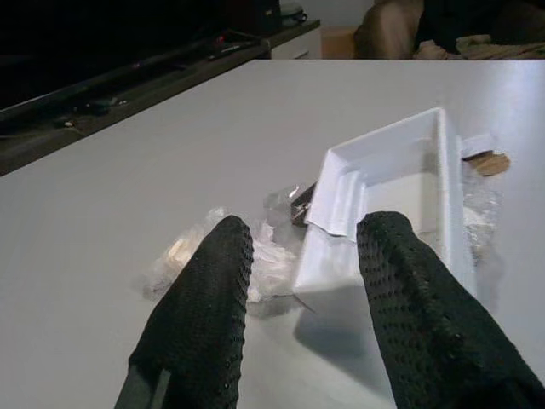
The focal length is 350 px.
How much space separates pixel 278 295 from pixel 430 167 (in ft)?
0.439

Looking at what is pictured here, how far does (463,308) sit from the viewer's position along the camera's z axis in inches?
2.40

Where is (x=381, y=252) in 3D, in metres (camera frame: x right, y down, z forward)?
(0.025, 0.012, 0.082)

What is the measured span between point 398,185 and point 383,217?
0.161m

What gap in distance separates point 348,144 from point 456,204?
4.26 inches

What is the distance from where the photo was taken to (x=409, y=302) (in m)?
0.066

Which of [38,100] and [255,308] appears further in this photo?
[38,100]

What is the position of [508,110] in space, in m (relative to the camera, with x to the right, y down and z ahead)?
(0.289, -0.115, 0.423)

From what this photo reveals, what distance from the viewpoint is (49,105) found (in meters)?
1.001

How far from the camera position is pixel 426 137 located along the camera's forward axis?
0.232 meters

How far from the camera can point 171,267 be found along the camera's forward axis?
26.5 cm

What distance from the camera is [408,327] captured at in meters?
0.066

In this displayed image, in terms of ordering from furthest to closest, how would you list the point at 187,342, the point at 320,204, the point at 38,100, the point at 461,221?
the point at 38,100 → the point at 320,204 → the point at 461,221 → the point at 187,342

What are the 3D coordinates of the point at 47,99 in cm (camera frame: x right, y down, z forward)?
(-65.7, -30.1, 99.2)

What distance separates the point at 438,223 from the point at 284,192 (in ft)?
0.632

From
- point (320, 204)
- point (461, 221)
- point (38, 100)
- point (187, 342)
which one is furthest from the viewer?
point (38, 100)

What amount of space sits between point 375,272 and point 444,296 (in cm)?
2.4

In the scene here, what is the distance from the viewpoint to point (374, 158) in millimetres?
257

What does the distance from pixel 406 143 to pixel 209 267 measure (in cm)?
20.6

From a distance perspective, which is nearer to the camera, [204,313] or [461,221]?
[204,313]

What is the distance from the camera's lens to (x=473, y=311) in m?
0.061

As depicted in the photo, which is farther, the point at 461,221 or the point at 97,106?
the point at 97,106

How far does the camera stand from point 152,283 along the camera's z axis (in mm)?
277
